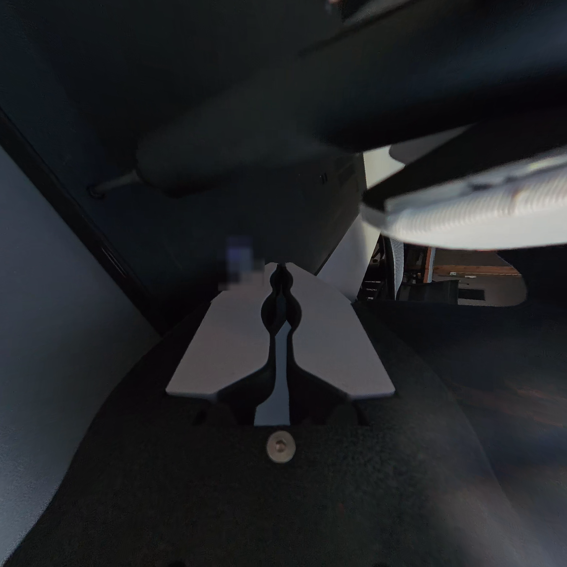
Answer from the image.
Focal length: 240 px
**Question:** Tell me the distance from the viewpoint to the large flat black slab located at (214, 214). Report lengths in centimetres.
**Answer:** 12.6

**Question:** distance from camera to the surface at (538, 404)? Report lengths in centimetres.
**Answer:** 21.2

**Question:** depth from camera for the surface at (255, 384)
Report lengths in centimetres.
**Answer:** 6.9

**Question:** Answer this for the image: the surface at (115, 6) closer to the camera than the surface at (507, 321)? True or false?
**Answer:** true

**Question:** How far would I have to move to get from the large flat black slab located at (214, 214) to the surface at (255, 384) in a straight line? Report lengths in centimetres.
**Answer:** 9.1

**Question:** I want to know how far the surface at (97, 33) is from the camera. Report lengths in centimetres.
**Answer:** 8.1

